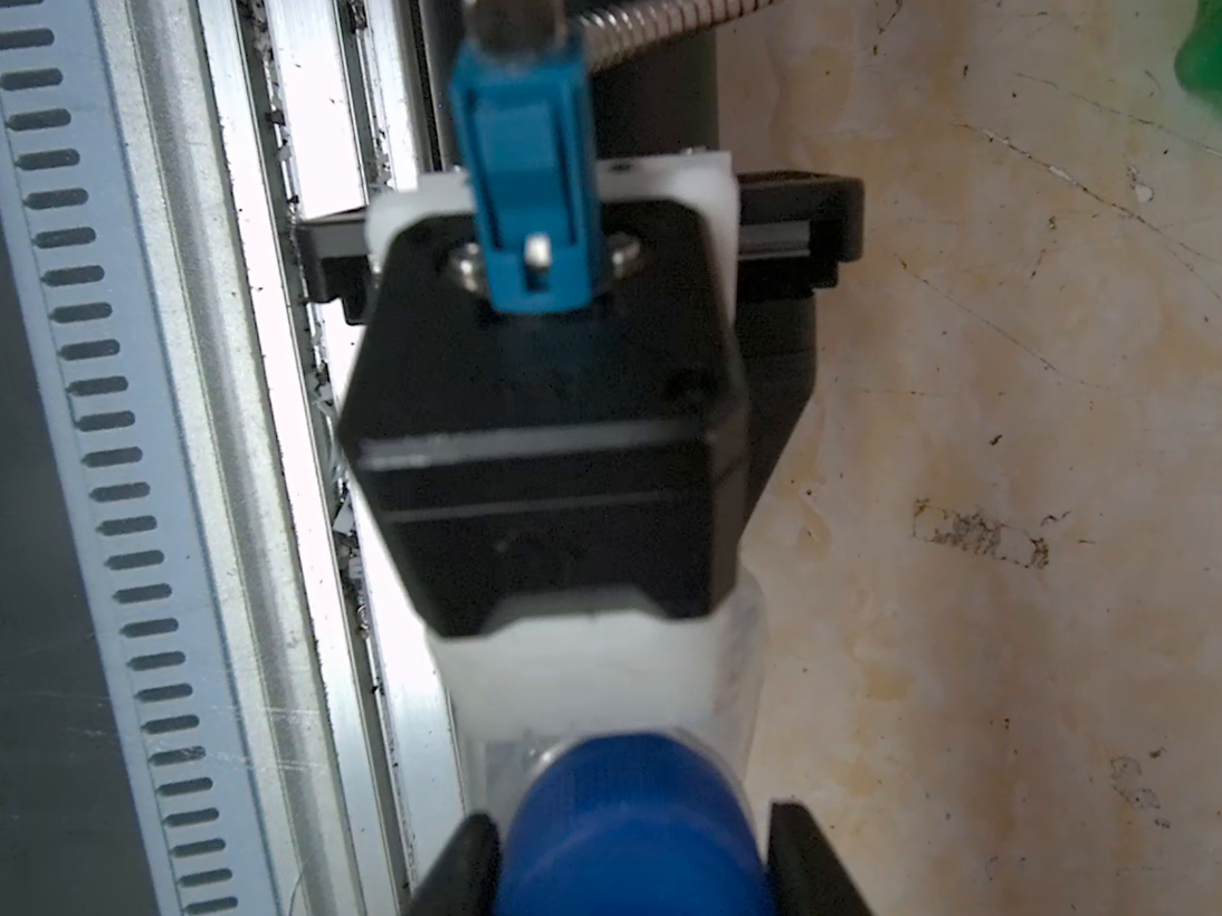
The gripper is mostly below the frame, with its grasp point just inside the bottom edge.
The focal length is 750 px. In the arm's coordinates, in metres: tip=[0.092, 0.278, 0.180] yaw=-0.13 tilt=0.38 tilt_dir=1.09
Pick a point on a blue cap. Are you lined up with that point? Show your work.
Blue cap: pixel (633, 899)
Spot straight below the gripper: (642, 862)
Gap right in the image: about -0.004 m
Gap up in the image: about 0.011 m (measured parallel to the ground, though from here the point appears below the landing spot)
Image right, in the arm's axes = (cos(yaw), sin(yaw)) = (cos(-0.13), sin(-0.13)) = (0.992, -0.130)
Image up, in the arm's axes = (-sin(yaw), cos(yaw)) = (0.130, 0.992)
Move = gap right * image right + gap up * image up = -0.004 * (0.992, -0.130) + 0.011 * (0.130, 0.992) = (-0.003, 0.011) m
Target = tip + move = (0.092, 0.278) + (-0.003, 0.011) = (0.089, 0.289) m
Distance to move = sqrt((-0.003)^2 + 0.011^2) = 0.011 m
Lined up (within 0.02 m)? 0.011 < 0.02, so yes
